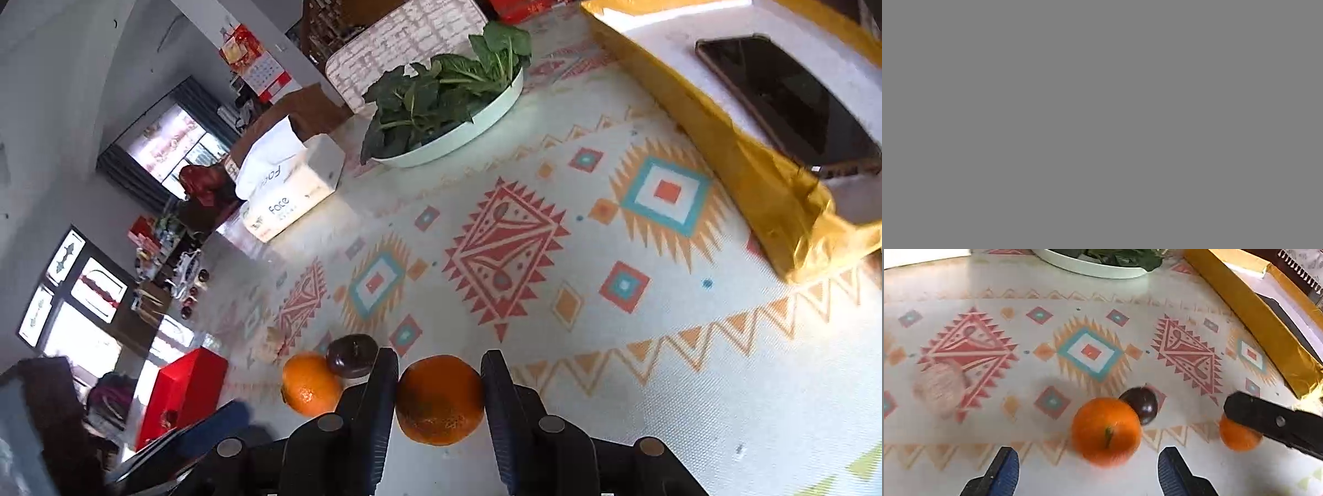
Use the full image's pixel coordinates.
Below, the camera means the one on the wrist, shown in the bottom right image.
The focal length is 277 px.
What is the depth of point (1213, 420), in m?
0.190
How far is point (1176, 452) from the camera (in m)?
0.105
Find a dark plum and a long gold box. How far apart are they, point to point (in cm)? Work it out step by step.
Dark plum: pixel (1140, 404), depth ≈ 15.3 cm
Long gold box: pixel (1261, 305), depth ≈ 26.8 cm
Difference across the image ≈ 19.8 cm
Depth difference = 26.8 - 15.3 = 11.5 cm
Distance = √(difference across the image² + depth difference²) = √(19.8² + 11.5²) = 22.9 cm
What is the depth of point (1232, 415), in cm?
14.7
